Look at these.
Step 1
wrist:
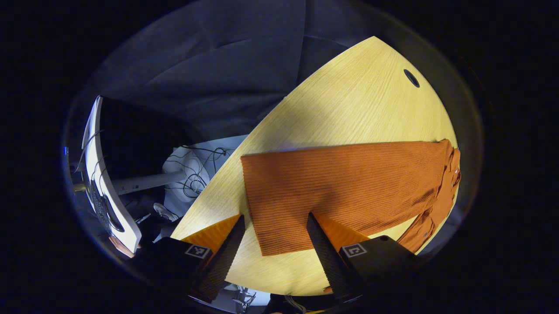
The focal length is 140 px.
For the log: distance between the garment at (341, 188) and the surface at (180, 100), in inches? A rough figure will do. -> approx. 23 inches
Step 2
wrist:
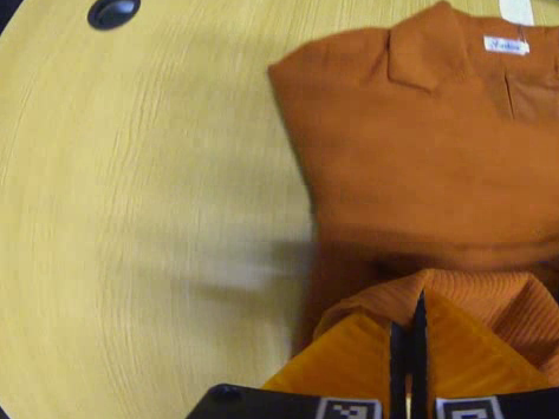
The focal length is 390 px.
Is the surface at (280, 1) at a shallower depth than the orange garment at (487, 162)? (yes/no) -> no
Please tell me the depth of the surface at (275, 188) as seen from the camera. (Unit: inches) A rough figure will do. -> approx. 11 inches
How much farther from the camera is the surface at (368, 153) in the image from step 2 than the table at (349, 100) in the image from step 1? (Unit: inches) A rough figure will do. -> 5 inches
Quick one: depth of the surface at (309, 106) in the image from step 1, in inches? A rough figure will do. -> approx. 5 inches
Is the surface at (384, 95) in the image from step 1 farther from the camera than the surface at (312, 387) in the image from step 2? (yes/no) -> yes
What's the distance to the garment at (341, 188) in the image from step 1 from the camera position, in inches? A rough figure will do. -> approx. 5 inches
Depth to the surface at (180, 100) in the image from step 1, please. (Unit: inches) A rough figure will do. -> approx. 16 inches
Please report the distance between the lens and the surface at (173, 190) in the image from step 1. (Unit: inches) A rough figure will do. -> approx. 31 inches
